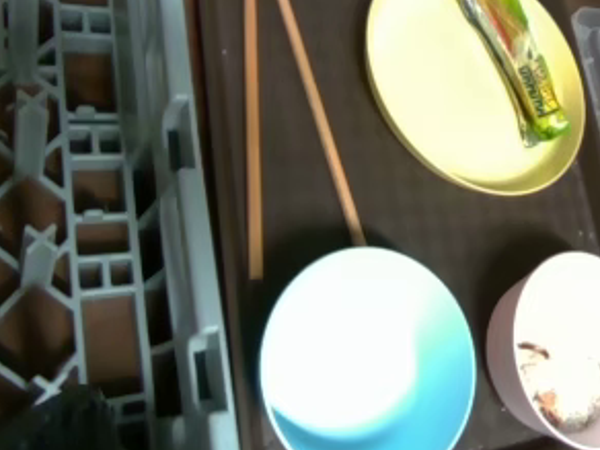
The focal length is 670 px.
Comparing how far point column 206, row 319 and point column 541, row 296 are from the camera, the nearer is point column 206, row 319.
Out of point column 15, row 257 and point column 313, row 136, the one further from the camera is point column 313, row 136.
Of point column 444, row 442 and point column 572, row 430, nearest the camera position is point column 444, row 442.
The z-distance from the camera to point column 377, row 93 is 419 millimeters.
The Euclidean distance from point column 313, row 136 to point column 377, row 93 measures 51 millimeters.
